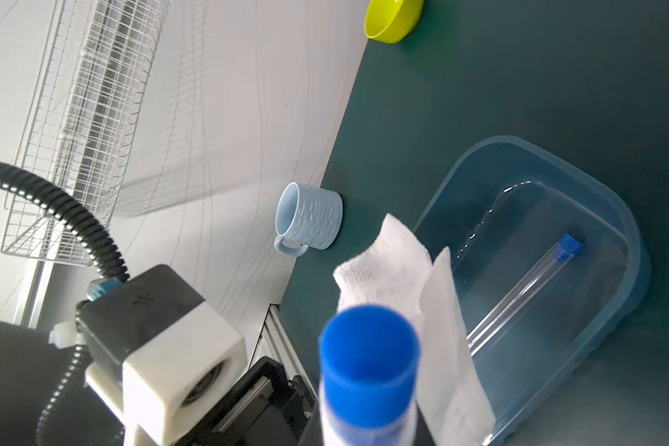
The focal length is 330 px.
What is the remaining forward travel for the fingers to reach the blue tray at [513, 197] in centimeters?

23.1

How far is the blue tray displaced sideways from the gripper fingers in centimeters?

14.4 right

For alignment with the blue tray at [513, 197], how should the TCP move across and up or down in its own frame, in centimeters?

14.4 right, 3.7 down

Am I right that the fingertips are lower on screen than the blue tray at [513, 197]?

yes

